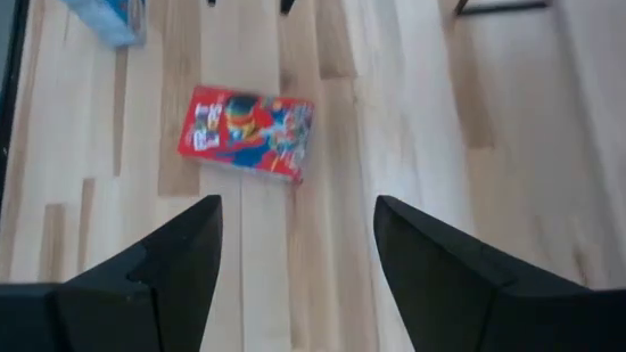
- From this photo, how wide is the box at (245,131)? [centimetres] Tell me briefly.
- The width across the box at (245,131) works out to 7.0 centimetres.
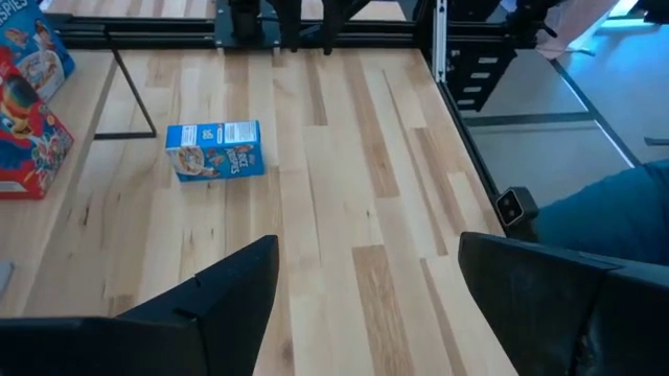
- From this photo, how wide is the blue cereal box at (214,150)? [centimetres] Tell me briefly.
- The width across the blue cereal box at (214,150) works out to 8.1 centimetres.
